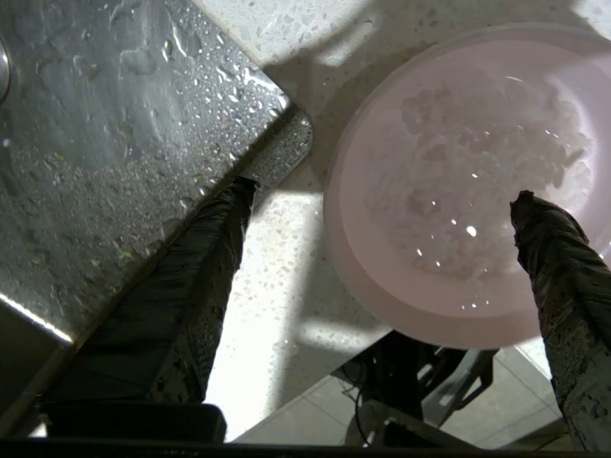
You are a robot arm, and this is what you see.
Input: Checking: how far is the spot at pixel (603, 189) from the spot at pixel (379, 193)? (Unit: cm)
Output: around 10.2 centimetres
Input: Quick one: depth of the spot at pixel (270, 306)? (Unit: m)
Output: around 0.225 metres
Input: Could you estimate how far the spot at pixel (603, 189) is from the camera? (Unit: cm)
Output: around 17.6 centimetres
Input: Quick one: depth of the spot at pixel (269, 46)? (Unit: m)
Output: around 0.164 metres
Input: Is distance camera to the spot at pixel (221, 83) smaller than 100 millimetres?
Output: nope
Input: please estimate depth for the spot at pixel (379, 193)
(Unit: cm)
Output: around 18.2 centimetres
